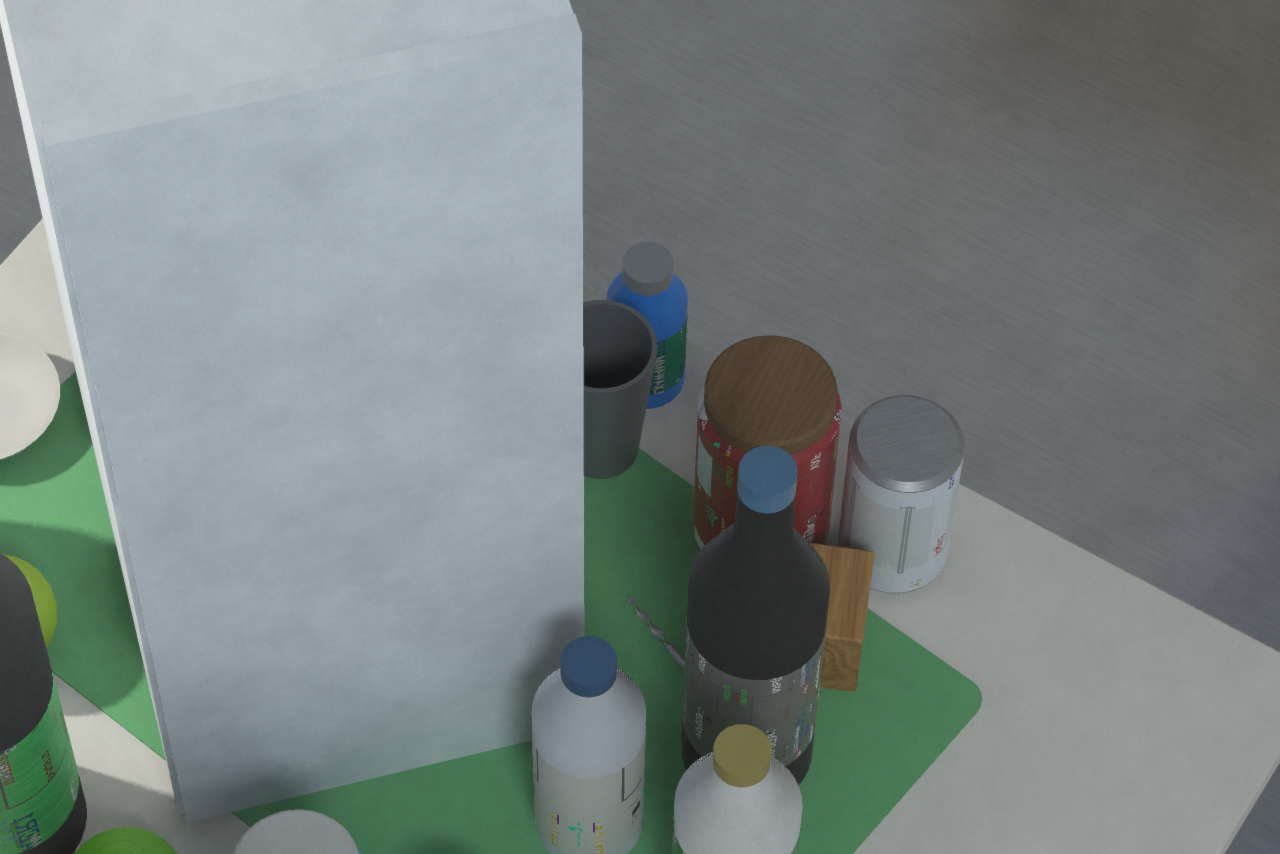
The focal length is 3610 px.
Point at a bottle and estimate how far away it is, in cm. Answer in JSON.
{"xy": [588, 753], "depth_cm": 193.6}
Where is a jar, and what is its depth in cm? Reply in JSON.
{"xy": [766, 411], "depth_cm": 203.5}
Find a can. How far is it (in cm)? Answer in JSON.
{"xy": [902, 489], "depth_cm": 205.0}
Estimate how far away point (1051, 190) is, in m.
3.48
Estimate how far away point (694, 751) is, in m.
2.05
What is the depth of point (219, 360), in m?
1.69
